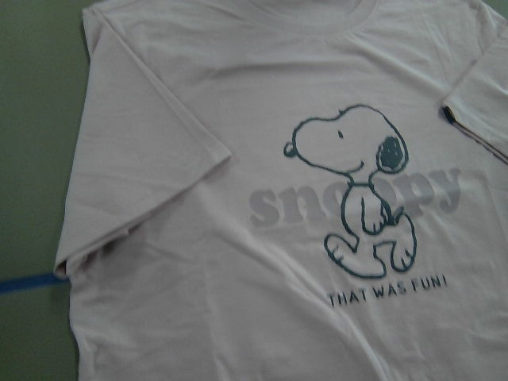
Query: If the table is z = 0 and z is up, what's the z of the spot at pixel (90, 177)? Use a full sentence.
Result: Measured up from the table, the spot at pixel (90, 177) is at 0.000 m.
